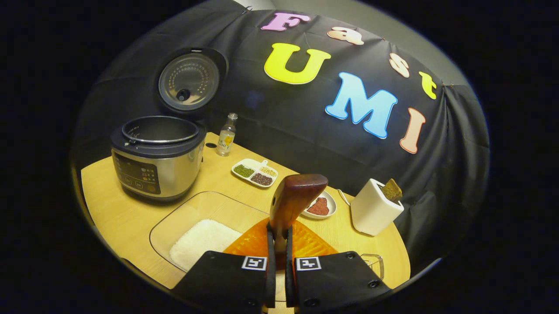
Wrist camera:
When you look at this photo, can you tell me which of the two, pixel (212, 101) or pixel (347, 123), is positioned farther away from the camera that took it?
pixel (347, 123)
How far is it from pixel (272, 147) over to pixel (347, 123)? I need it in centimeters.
41.5
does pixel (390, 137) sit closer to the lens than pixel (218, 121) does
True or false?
True
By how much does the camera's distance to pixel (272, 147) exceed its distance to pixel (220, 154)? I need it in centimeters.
19.1
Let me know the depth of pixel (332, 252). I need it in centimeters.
7.2
